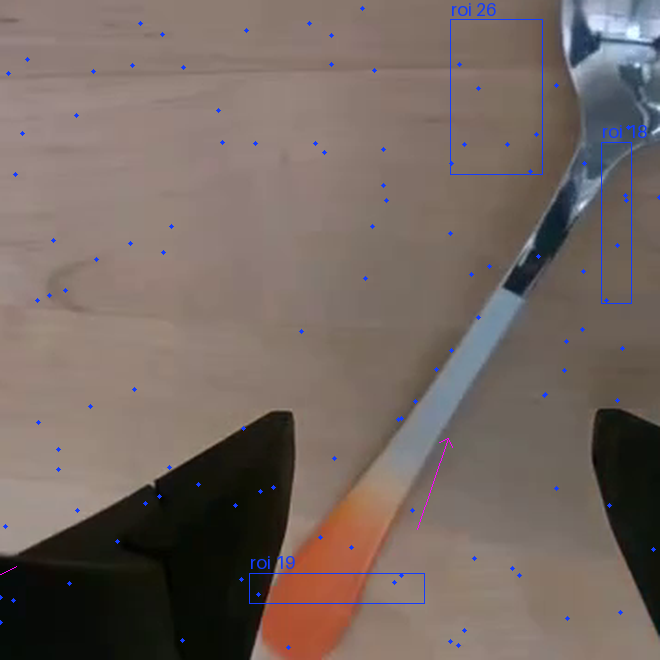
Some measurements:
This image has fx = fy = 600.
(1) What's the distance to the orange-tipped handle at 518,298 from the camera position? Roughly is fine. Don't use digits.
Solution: One hundred nine millimetres
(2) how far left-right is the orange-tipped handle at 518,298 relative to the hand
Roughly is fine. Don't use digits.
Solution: Fourteen millimetres to the right
